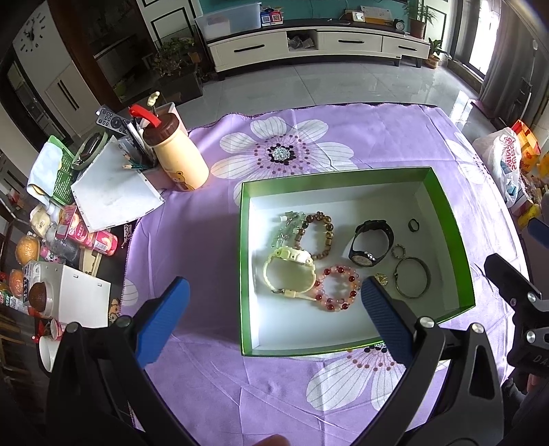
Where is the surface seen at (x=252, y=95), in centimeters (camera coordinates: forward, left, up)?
(127.5, 15.0, 83.7)

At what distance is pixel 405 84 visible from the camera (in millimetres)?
1217

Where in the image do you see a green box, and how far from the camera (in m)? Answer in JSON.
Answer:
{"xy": [244, 268], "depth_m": 0.228}

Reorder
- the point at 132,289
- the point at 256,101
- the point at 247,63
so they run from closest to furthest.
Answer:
1. the point at 132,289
2. the point at 256,101
3. the point at 247,63

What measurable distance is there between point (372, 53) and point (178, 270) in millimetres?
2062

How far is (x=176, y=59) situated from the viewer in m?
1.225

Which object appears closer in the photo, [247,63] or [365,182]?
[365,182]

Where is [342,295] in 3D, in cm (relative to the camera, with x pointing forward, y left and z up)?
(25.0, -8.8, -10.1)

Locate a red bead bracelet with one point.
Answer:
(338,287)

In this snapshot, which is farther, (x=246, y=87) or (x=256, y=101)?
(x=246, y=87)

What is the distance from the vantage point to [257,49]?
4.079ft

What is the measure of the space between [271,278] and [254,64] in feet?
5.734

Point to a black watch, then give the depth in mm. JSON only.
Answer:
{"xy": [371, 243], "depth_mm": 277}

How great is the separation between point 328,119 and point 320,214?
0.779 feet

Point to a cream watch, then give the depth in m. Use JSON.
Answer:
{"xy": [289, 273], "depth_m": 0.272}

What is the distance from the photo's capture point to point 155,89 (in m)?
1.206

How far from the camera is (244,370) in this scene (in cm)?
22.1

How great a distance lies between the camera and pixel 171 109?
14.31 inches

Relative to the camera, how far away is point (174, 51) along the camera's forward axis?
1.149 m

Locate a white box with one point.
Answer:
(74, 295)

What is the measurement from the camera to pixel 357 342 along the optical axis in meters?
0.183

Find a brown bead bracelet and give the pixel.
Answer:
(317, 233)

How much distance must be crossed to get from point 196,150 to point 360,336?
0.379 meters
